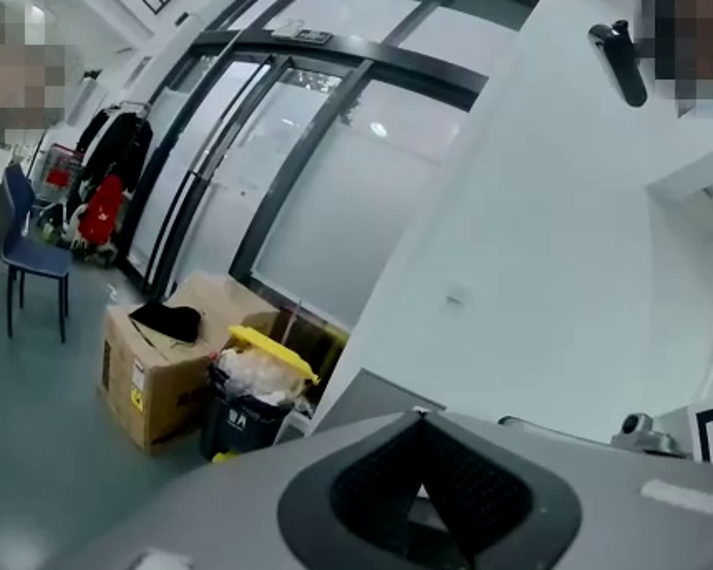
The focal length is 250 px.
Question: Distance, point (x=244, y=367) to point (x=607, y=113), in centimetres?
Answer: About 241.3cm.

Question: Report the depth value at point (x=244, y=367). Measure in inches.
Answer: About 37.1in.

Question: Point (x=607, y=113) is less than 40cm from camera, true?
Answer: No.

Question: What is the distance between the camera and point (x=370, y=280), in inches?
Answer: About 60.5in.

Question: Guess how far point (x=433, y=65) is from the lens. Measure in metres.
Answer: About 1.426m.

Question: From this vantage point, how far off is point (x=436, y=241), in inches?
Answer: About 44.8in.

